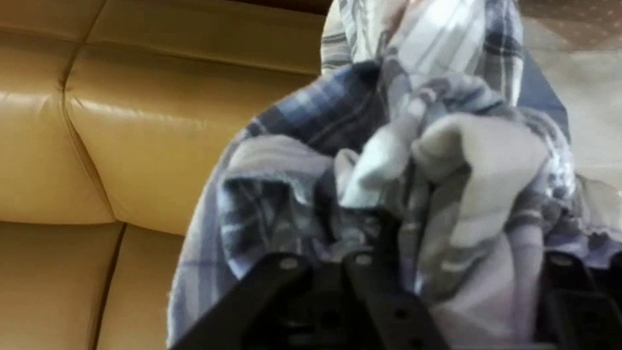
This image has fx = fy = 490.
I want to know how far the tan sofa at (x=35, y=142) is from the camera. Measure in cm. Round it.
Roughly 95 cm

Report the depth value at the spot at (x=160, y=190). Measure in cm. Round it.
Roughly 106 cm

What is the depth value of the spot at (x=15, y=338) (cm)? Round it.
Roughly 113 cm

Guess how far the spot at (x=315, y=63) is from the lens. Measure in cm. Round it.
Roughly 92 cm

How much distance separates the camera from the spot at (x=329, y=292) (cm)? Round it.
Roughly 12 cm

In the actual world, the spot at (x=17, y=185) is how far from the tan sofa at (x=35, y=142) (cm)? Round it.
Roughly 18 cm

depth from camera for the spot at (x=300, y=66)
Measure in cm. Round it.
Roughly 91 cm

